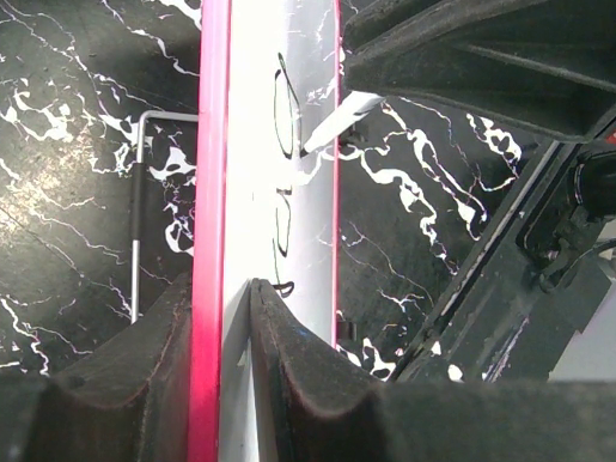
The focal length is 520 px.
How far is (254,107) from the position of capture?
14.3 cm

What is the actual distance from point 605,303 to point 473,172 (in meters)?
0.199

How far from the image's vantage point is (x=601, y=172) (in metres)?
0.491

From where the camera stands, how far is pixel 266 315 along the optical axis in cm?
10.9

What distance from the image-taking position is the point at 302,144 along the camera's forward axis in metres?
0.230

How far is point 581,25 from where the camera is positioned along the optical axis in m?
0.155

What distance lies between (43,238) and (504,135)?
0.400m

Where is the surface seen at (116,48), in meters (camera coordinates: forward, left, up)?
(0.339, 0.131, 0.126)

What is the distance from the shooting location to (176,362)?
0.082 meters

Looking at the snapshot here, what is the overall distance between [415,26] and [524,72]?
39 millimetres

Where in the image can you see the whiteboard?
(272, 41)

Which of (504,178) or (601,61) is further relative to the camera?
(504,178)

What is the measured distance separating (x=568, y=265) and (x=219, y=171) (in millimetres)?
477

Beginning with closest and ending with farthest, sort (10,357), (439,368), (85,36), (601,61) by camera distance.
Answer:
(601,61), (10,357), (85,36), (439,368)

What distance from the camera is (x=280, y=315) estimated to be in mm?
109

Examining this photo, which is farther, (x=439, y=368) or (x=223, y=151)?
(x=439, y=368)

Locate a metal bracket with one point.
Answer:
[140,208]

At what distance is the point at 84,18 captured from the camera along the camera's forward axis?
0.329 metres

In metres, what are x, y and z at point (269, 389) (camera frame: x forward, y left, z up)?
(0.071, 0.005, -0.022)
